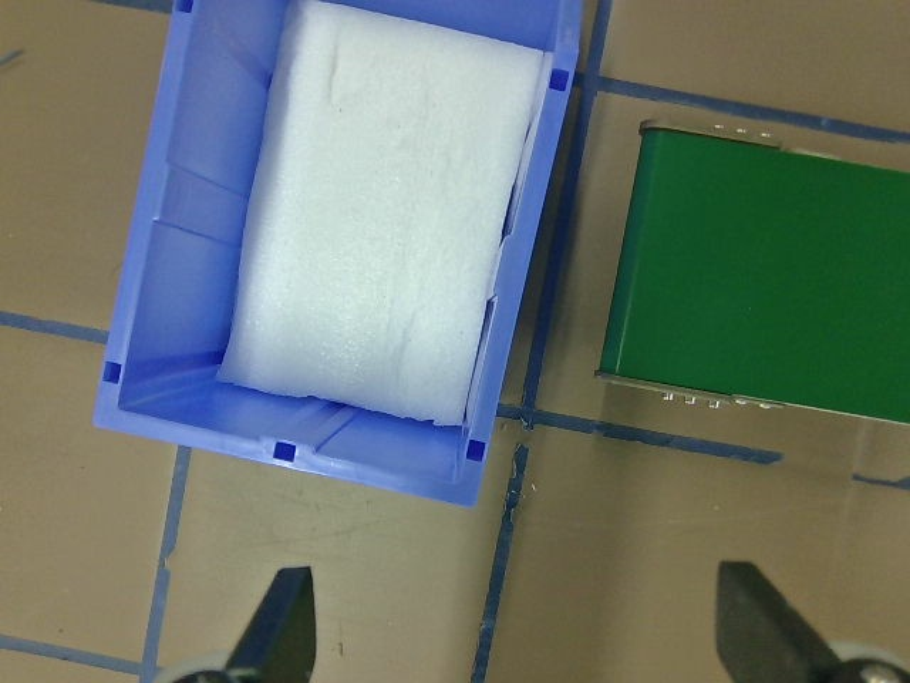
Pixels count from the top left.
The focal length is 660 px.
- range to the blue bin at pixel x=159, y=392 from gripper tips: 0.28 meters
